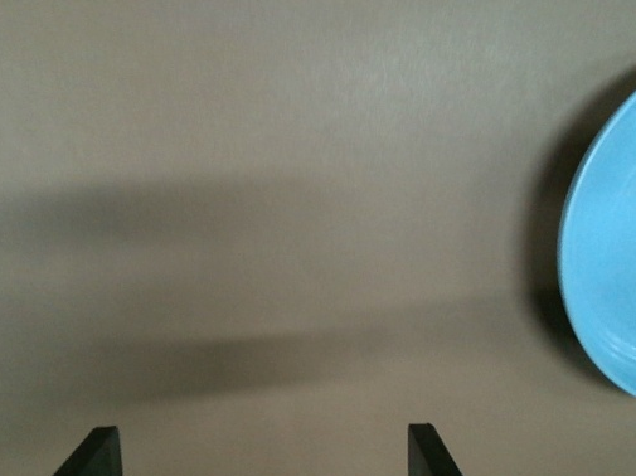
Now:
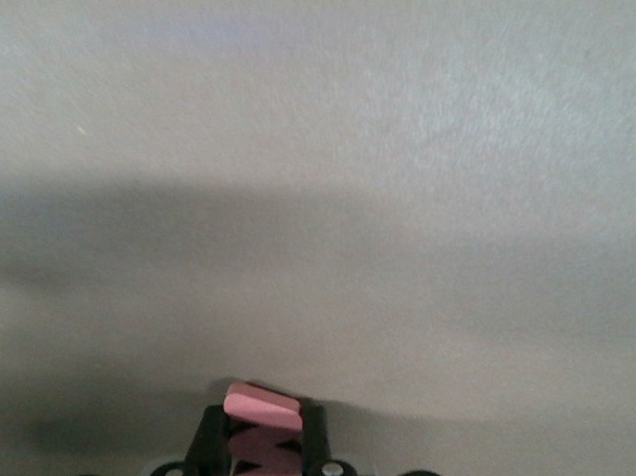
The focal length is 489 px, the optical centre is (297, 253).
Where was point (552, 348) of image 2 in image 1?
[288, 441]
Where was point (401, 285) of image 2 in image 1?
[196, 428]
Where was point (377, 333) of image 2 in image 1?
[191, 454]
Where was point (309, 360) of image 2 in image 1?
[159, 475]
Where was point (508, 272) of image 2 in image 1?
[251, 410]
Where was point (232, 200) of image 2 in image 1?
[93, 405]
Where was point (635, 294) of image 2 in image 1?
[323, 406]
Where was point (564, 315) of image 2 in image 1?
[289, 424]
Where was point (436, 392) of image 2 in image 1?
out of view
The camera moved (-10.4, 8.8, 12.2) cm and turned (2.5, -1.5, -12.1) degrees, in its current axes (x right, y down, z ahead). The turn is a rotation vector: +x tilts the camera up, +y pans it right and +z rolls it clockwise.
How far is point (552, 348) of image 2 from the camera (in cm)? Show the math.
In image 1: (288, 441)
Lens distortion: small
Without the rotation = (288, 441) rotated by (-2.5, 1.5, 12.1) degrees = (259, 461)
Parallax in x = 259 - 552 = -293 px
Pixels from centre = 259 - 297 = -38 px
Depth = (focal length × move right - pixels from centre × move ahead) / parallax = (489 × (-10.4) - (-38) × 12.2) / (-293) = (-5085.6 - (-463.6)) / (-293) = -4622 / (-293) = 15.8 cm
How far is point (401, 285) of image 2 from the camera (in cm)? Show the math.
In image 1: (196, 428)
Lens distortion: small
Without the rotation = (196, 428) rotated by (-2.5, 1.5, 12.1) degrees = (171, 427)
Parallax in x = 171 - 401 = -230 px
Pixels from centre = 171 - 297 = -126 px
Depth = (focal length × move right - pixels from centre × move ahead) / parallax = (489 × (-10.4) - (-126) × 12.2) / (-230) = (-5085.6 - (-1537.2)) / (-230) = -3548.4 / (-230) = 15.4 cm
